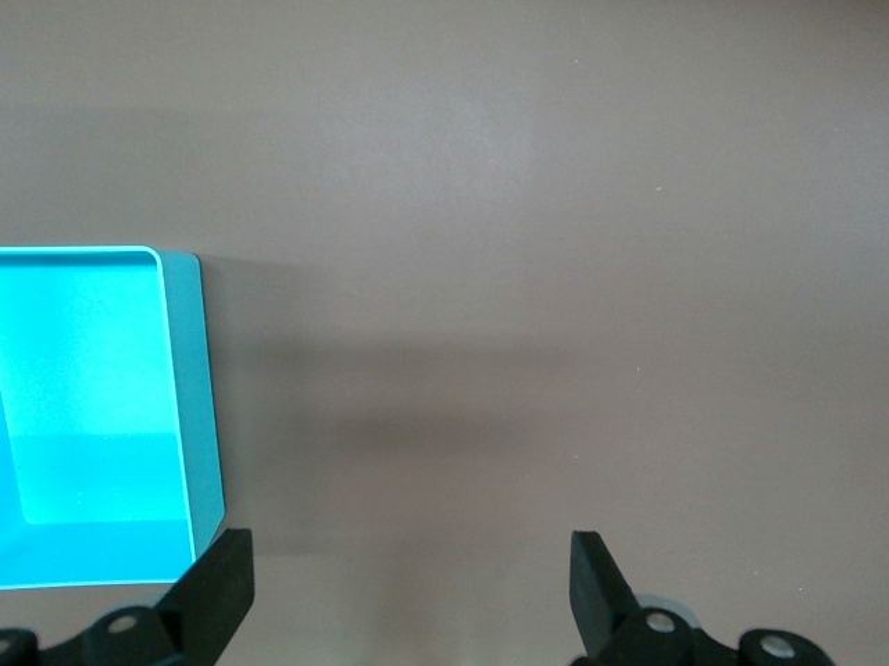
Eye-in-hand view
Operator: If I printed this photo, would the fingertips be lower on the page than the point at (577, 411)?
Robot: yes
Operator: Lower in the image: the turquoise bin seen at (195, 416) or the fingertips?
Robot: the fingertips
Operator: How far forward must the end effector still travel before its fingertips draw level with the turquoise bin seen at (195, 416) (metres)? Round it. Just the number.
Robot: 0.36
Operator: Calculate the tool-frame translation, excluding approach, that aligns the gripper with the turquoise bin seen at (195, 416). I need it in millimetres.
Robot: 242 to the left, 47 down
